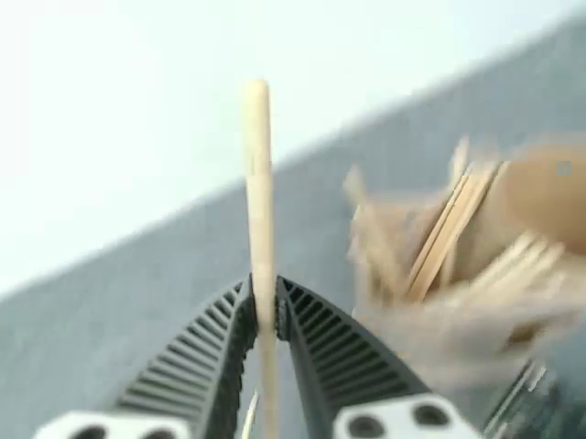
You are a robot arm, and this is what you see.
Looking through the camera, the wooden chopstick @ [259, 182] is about 9cm away.
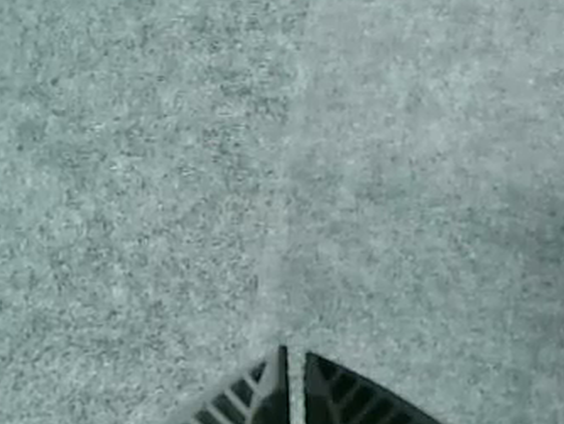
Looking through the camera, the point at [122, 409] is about 26cm away.
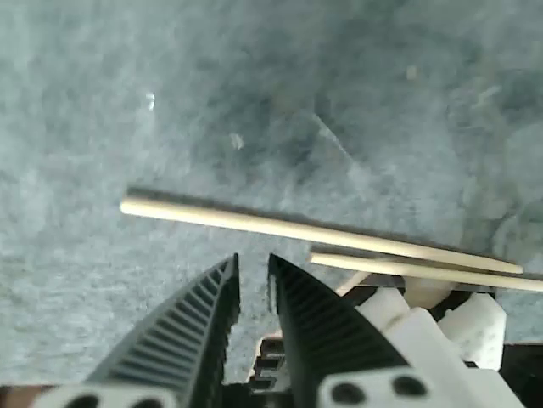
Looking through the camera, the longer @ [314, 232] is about 16cm away.
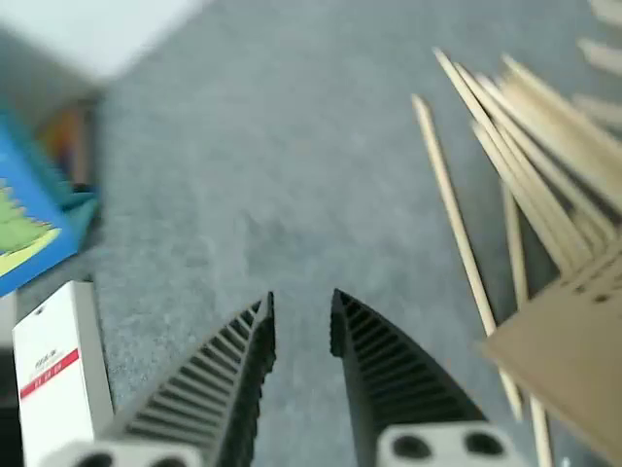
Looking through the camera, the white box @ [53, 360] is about 39cm away.
